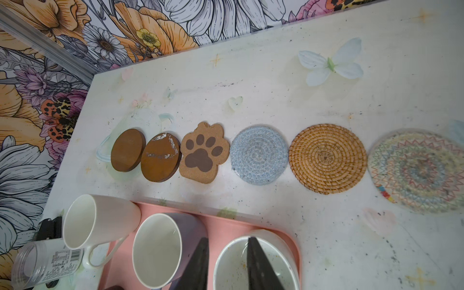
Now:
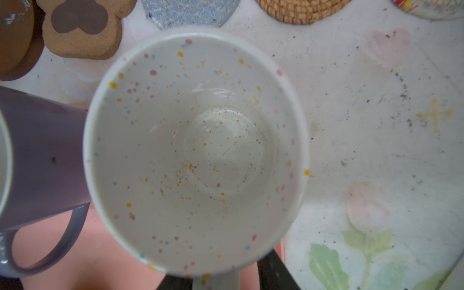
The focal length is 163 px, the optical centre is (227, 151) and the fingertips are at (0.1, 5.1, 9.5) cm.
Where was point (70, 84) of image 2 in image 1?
[185, 192]
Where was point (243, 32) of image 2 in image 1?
[284, 188]
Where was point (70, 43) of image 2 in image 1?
[191, 173]
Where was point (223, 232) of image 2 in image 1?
out of view
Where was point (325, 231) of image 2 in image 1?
out of view
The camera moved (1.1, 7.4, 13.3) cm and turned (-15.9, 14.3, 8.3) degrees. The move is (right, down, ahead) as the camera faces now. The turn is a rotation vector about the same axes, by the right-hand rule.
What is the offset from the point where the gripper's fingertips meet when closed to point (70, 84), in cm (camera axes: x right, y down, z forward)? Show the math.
Match in image 1: (185, 192)
Lens distortion: small
With the camera's turn undone = (185, 192) rotated by (15.9, -14.3, -8.3) degrees = (144, 157)
Shift in x = 144 - 70 = 74 px
Pixels from centre = 144 - 227 = -83 px
Depth = (focal length * move right - pixels from centre * move ahead) / shift = (163 * 1.1 - (-83) * 13.3) / 74 = (179.3 - (-1103.9)) / 74 = 1283.2 / 74 = 17.3 cm
Right of the camera ~ -16.7 cm
Down from the camera ~ -6.7 cm
Offset = (right, down, depth) - fingertips = (-16.7, -6.7, 17.3) - (0.1, 5.1, 9.5) = (-16.8, -11.8, 7.8) cm
Between the fingers? no
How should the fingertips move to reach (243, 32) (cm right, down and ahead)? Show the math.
Match in image 1: (284, 188)
Lens distortion: small, but non-square pixels can throw off triangulation
Depth ~ 15.2 cm
Right of the camera ~ 1.5 cm
Down from the camera ~ -10.4 cm
Offset = (right, down, depth) - fingertips = (1.5, -10.4, 15.2) - (0.1, 5.1, 9.5) = (1.4, -15.5, 5.7) cm
Between the fingers? no
